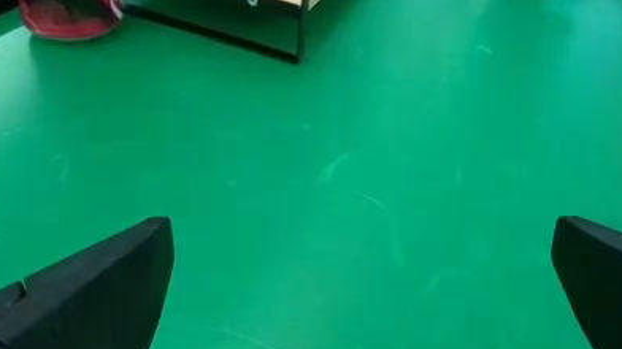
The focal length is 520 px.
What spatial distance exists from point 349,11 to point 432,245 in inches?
10.00

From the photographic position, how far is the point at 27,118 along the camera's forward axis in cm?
29.0

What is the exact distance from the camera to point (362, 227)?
260 millimetres

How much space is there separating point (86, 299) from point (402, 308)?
0.572 feet

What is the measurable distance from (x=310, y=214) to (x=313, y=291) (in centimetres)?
4.5

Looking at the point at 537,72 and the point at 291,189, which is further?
the point at 537,72

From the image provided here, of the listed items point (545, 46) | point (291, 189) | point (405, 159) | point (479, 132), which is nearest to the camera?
point (291, 189)

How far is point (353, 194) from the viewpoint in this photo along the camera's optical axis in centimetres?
27.7

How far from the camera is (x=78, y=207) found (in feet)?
0.812

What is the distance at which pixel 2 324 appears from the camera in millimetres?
64

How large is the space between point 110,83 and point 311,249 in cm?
17.6

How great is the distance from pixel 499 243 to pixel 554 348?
2.26 inches

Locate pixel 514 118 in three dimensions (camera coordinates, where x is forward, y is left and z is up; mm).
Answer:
(352, -141, 39)

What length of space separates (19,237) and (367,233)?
6.32 inches

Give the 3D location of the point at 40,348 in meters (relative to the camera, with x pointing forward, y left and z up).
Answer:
(0.066, 0.034, -0.022)

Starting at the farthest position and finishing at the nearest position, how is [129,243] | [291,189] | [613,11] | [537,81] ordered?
[613,11]
[537,81]
[291,189]
[129,243]

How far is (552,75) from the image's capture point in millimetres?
403

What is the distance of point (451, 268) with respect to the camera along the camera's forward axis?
9.78 inches

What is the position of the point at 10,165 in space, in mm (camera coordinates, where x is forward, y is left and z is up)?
(262, 153, 5)

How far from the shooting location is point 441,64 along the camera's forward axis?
0.393m

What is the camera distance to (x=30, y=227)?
23.6 centimetres

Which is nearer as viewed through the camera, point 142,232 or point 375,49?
point 142,232

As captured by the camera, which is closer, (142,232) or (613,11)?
(142,232)
